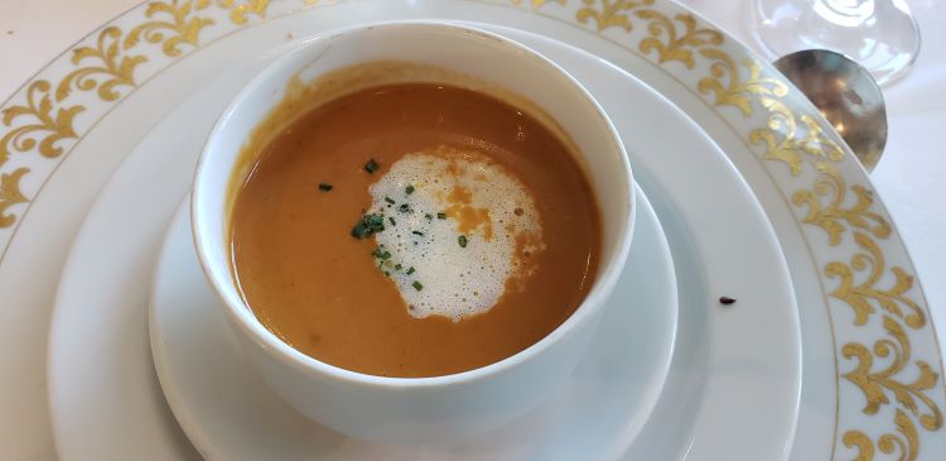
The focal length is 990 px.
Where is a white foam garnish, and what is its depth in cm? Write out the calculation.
Pixel: (439, 239)
Endpoints: (418, 153), (490, 307)
Apparent size = sqrt((490 - 418)**2 + (307 - 153)**2) = 170 px
Real size ~ 4.4 cm
Distance from the camera = focal length * real size / apparent size = 990 * 4.4 / 170 = 25.6 cm
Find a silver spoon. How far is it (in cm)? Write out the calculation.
Pixel: (841, 99)
Endpoints: (800, 51), (883, 149)
Apparent size = sqrt((883 - 800)**2 + (149 - 51)**2) = 128 px
Real size ~ 4.3 cm
Distance from the camera = focal length * real size / apparent size = 990 * 4.3 / 128 = 33.3 cm
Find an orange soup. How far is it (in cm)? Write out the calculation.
Pixel: (415, 230)
Endpoints: (231, 238), (599, 225)
Apparent size = sqrt((599 - 231)**2 + (238 - 225)**2) = 368 px
Real size ~ 9.6 cm
Distance from the camera = focal length * real size / apparent size = 990 * 9.6 / 368 = 25.8 cm
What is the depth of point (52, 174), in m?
0.259
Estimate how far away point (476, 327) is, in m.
0.239
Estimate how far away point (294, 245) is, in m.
0.253
